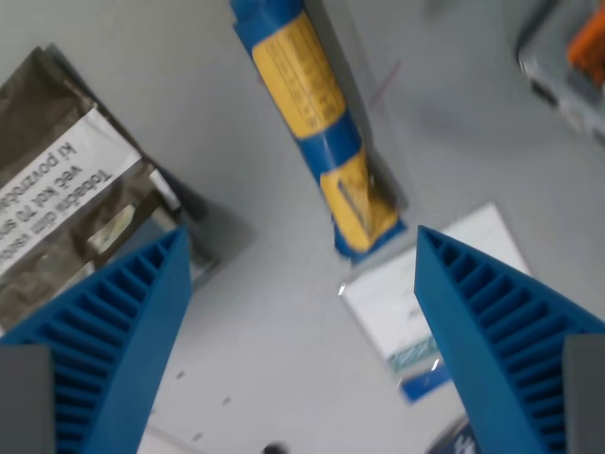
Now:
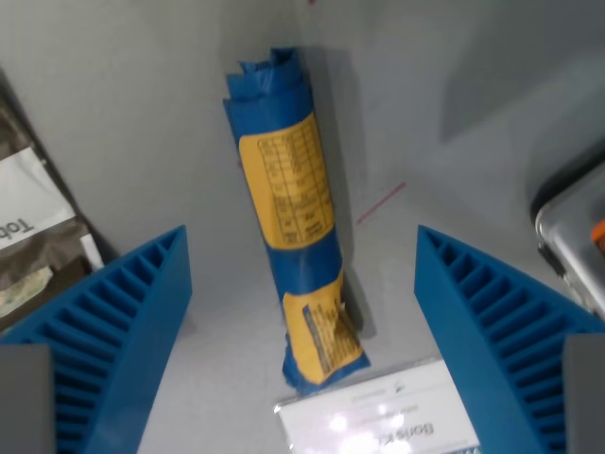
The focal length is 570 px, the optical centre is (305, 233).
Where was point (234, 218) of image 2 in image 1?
[266, 128]
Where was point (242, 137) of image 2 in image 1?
[253, 48]
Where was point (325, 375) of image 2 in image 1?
[370, 240]
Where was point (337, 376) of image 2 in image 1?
[380, 241]
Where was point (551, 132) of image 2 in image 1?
out of view
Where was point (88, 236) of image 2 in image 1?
[155, 172]
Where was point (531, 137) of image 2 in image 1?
out of view
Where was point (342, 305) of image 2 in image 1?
[371, 177]
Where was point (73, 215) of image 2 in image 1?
[139, 157]
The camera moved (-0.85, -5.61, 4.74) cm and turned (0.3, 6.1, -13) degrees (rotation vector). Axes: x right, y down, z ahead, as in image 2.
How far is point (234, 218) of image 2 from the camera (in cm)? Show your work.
Same point in image 1: (266, 128)
Lens distortion: small
Without the rotation = (266, 128) rotated by (-0.3, -6.1, 13) degrees = (230, 117)
Parallax in y = 117 - 218 = -101 px
Pixels from centre = 117 - 233 = -116 px
Depth = (focal length * move down - pixels from centre * move ahead) / parallax = (570 * (-5.61) - (-116) * 4.74) / (-101) = (-3197.7 - (-549.84)) / (-101) = -2647.86 / (-101) = 26.2 cm
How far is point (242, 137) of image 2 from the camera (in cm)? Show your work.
Same point in image 1: (253, 48)
Lens distortion: small
Without the rotation = (253, 48) rotated by (-0.3, -6.1, 13) degrees = (235, 35)
Parallax in y = 35 - 137 = -102 px
Pixels from centre = 35 - 233 = -198 px
Depth = (focal length * move down - pixels from centre * move ahead) / parallax = (570 * (-5.61) - (-198) * 4.74) / (-102) = (-3197.7 - (-938.52)) / (-102) = -2259.18 / (-102) = 22.1 cm
